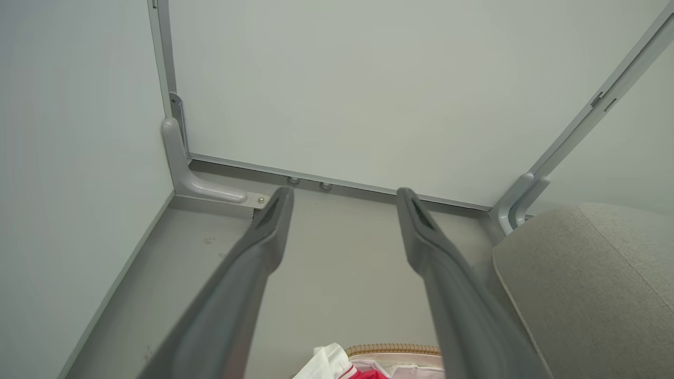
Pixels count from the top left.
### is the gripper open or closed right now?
it's open, with a clear gap between the two fingers.

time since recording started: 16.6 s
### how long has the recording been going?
16.6 s

### Seen from the camera, which is farther off, the floor at 337,273 or the point at 446,15?
The farther one is the floor at 337,273.

### Of the two, the point at 95,68 and the point at 200,72, which is closest to the camera?
The point at 95,68, it seems.

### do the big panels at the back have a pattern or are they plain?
they're plain, with no pattern on them.

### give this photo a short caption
robot gripper facing a panelled corner

### I wonder if the point at 558,199 is further away from the camera than the point at 569,128.
yep

### the point at 153,253 vs the point at 598,166, which is further away
The farther one is the point at 598,166.

